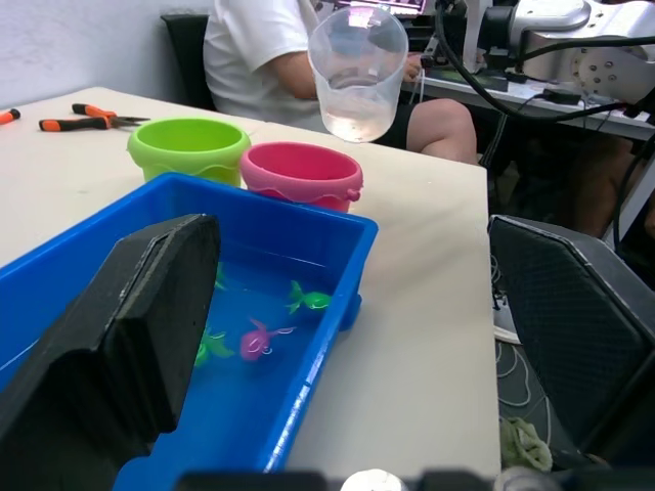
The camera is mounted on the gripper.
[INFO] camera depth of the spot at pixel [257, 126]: 69.4 cm
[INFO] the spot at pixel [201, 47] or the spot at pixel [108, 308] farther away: the spot at pixel [201, 47]
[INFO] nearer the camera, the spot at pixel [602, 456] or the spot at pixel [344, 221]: the spot at pixel [602, 456]
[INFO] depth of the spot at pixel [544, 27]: 33.5 cm
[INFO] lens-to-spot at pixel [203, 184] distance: 34.3 cm
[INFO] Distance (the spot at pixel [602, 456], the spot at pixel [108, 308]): 8.2 cm
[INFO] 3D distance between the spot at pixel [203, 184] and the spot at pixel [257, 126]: 38.3 cm
